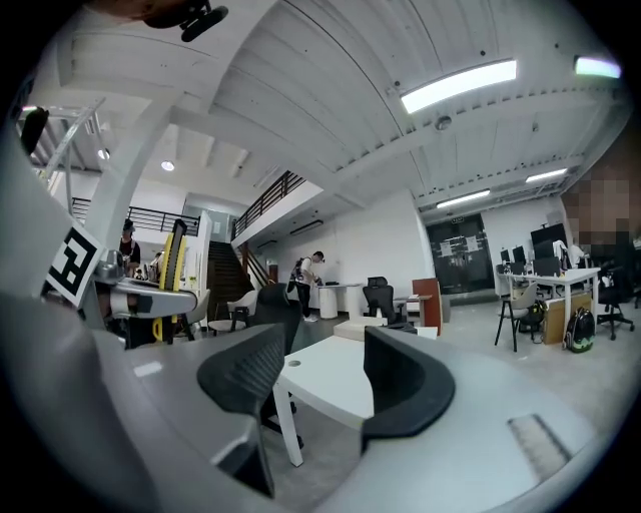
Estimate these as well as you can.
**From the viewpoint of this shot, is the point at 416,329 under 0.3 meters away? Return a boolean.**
False

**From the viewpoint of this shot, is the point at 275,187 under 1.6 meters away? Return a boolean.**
False

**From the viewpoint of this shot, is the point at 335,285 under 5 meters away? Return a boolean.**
True

